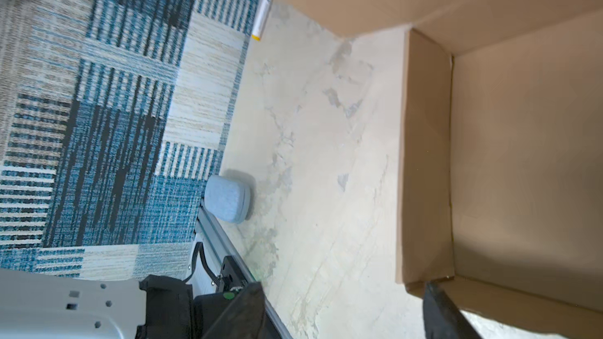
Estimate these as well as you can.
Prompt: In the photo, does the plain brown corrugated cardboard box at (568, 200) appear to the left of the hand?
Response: no

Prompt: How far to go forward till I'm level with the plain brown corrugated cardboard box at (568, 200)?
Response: Still 0.061 meters.

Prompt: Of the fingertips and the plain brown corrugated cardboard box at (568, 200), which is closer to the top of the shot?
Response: The plain brown corrugated cardboard box at (568, 200) is closer to the top edge than the fingertips.

